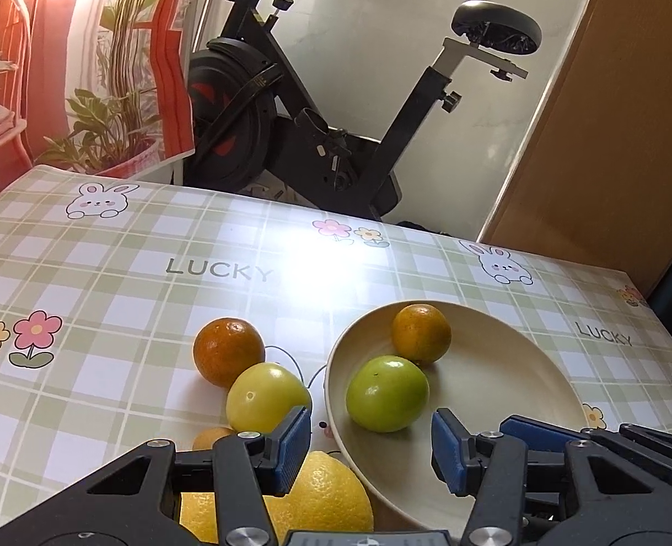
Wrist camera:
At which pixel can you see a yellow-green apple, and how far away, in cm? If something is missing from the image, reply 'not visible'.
(267, 396), 19.8 centimetres
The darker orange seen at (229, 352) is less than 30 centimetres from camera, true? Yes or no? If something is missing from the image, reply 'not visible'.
Yes.
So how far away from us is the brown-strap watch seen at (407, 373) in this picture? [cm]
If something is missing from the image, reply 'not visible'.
not visible
